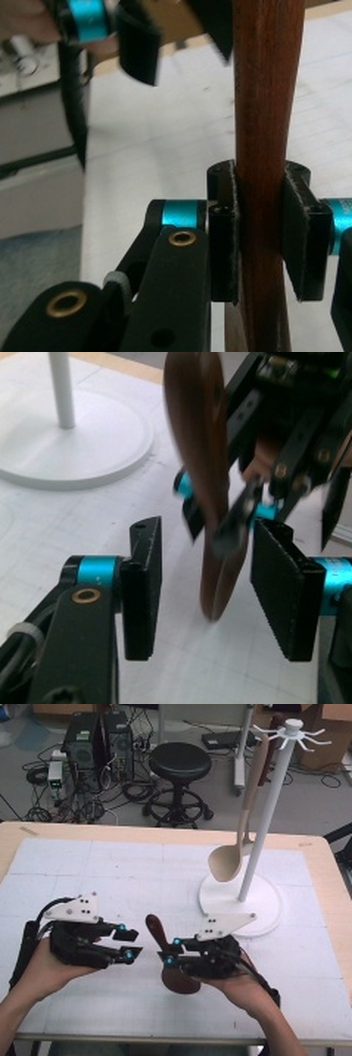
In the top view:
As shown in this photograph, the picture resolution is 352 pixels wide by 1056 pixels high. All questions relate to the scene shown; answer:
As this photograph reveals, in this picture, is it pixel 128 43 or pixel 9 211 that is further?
pixel 9 211

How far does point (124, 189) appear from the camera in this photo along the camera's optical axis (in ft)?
0.955

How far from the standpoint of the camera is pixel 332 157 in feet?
0.839

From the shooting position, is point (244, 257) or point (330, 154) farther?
point (330, 154)

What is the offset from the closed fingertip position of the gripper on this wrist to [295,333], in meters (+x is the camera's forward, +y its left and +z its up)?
(0.060, -0.041, -0.082)

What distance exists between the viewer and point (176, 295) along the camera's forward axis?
0.168 ft

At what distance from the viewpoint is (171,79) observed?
427 millimetres

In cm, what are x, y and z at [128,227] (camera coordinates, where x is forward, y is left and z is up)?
(25.8, 3.6, -4.1)

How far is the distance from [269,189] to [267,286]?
29 mm

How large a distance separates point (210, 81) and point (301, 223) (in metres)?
0.354

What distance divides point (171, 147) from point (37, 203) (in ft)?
3.818

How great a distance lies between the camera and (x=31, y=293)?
1.036 ft

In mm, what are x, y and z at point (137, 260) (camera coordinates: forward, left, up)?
(73, 8, -19)

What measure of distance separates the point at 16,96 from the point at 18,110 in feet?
0.724

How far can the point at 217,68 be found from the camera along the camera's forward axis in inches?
16.65

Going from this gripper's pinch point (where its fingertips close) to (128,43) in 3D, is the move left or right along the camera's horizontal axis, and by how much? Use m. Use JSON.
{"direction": "left", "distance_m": 0.039}

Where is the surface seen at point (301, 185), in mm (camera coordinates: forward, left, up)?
(80, -33, -3)

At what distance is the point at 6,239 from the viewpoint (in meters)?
0.372

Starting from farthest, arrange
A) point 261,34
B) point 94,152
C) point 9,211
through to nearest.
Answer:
point 9,211
point 94,152
point 261,34

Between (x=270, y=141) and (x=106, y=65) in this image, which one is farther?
(x=106, y=65)

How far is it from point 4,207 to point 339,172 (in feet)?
4.578

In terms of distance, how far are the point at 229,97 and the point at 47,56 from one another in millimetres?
2346

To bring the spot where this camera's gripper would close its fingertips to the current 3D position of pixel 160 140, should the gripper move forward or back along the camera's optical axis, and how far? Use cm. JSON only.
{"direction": "forward", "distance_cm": 22.3}

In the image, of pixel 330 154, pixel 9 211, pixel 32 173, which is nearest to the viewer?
pixel 330 154

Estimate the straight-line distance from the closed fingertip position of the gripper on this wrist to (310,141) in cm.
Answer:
19.7

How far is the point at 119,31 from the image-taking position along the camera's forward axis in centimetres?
9.9

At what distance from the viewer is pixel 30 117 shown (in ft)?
6.236
